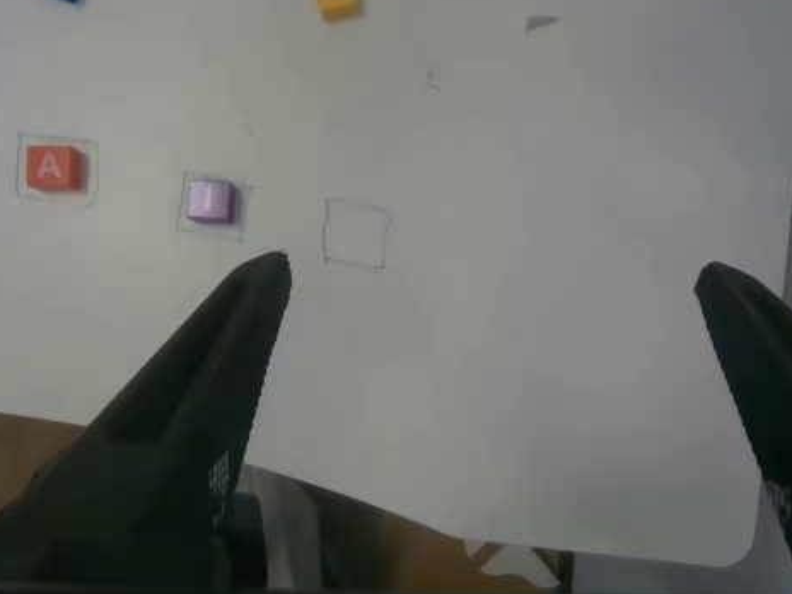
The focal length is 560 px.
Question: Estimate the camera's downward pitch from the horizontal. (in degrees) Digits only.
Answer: 87

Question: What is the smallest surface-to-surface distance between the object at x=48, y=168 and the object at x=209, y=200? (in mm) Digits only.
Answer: 80

